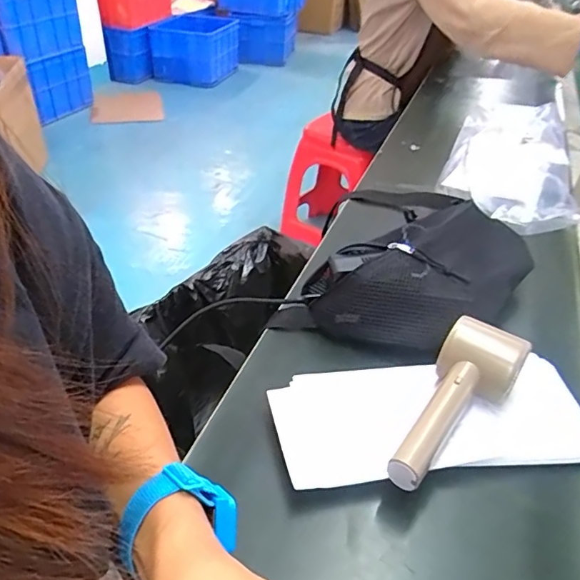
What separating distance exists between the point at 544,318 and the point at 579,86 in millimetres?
800

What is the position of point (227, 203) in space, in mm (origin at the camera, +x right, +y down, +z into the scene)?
(-301, -407, 2356)

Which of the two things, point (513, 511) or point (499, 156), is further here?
point (499, 156)

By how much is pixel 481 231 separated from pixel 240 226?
1812 millimetres

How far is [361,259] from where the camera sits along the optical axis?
1.632ft

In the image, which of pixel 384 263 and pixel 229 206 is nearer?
pixel 384 263

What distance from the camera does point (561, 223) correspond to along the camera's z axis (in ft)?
1.996

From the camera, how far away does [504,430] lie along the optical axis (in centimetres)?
40.3

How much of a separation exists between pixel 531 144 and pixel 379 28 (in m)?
0.809

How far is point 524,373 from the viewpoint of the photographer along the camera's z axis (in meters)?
0.457

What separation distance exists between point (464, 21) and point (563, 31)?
7.18 inches

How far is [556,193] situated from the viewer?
0.632 meters

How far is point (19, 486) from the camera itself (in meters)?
0.171

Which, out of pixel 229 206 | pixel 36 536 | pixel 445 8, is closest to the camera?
pixel 36 536

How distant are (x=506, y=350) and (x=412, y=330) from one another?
9.2 cm

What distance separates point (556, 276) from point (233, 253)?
0.491 meters

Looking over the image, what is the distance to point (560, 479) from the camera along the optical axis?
38.5cm

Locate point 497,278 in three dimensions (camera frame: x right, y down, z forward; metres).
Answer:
(0.214, -0.010, 0.533)

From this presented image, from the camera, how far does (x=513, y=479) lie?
15.11 inches

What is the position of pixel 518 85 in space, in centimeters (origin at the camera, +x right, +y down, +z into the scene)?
(54.7, -49.1, 127.4)

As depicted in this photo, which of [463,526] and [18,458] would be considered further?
[463,526]

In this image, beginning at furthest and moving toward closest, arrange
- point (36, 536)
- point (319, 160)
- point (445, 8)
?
point (319, 160) → point (445, 8) → point (36, 536)

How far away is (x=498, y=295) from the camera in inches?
20.19
